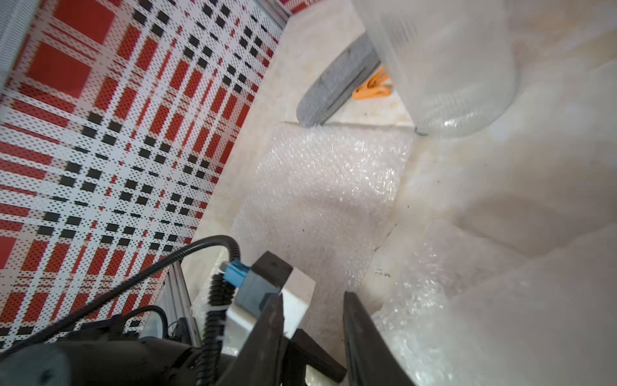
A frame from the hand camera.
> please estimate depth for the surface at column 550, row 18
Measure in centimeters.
18.0
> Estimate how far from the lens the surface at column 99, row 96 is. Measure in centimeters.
46.6
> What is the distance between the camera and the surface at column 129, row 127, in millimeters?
510
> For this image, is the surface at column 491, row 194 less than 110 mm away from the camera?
No
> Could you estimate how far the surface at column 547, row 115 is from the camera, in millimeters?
162
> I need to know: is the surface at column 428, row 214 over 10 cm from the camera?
Yes
